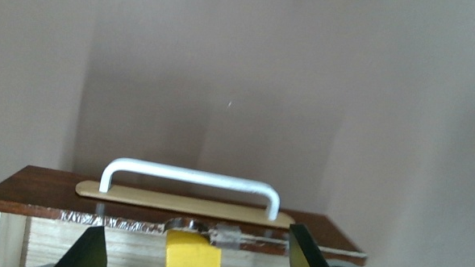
Question: If the handle were removed, would the number of items to the left of the gripper, from the camera's view, go down?
a: yes b: no
Answer: a

Question: A card covers exactly one half of the image, right or left. Which half must it be if the handle is showing?
a: left b: right
Answer: b

